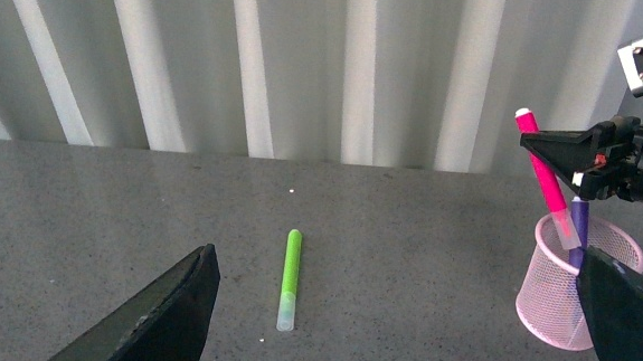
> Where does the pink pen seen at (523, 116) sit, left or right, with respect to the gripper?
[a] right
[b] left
[a]
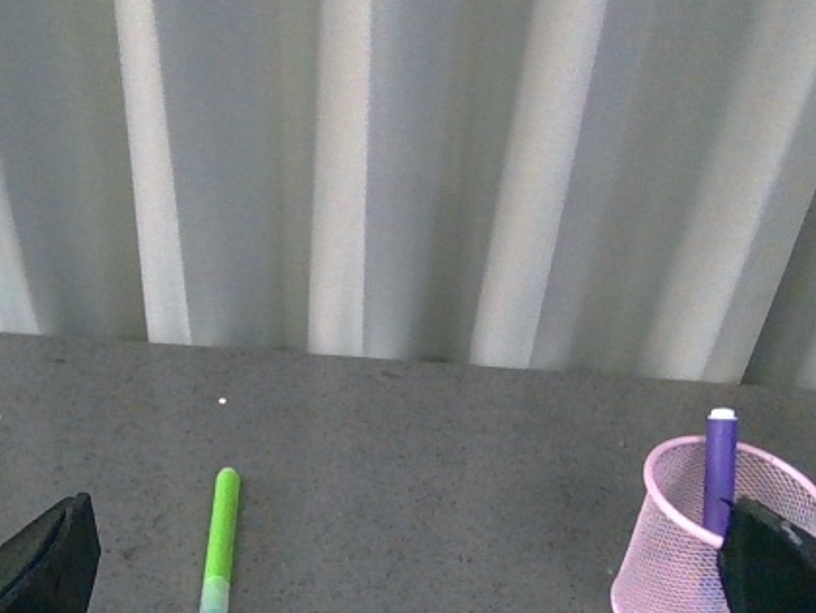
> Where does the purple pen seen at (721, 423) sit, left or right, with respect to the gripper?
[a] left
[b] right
[b]
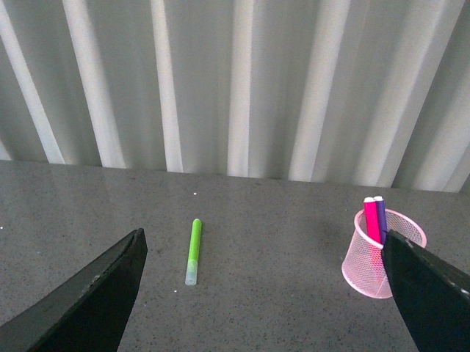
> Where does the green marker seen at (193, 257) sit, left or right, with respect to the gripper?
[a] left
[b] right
[a]
